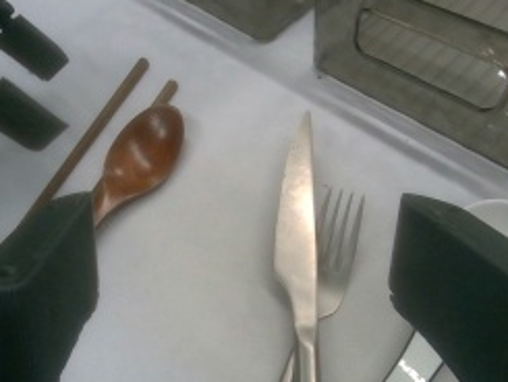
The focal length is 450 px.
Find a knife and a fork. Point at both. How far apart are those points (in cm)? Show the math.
Knife: pixel (295, 216), depth ≈ 22.9 cm
Fork: pixel (336, 246), depth ≈ 23.3 cm
Offset across the image ≈ 2.7 cm
Depth offset = 23.3 - 22.9 = 0.4 cm
Total distance = sqrt(offset across the image^2 + depth offset^2) = sqrt(2.7^2 + 0.4^2) = 2.7 cm
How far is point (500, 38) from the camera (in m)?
0.190
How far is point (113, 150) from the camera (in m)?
0.276
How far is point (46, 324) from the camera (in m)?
0.072
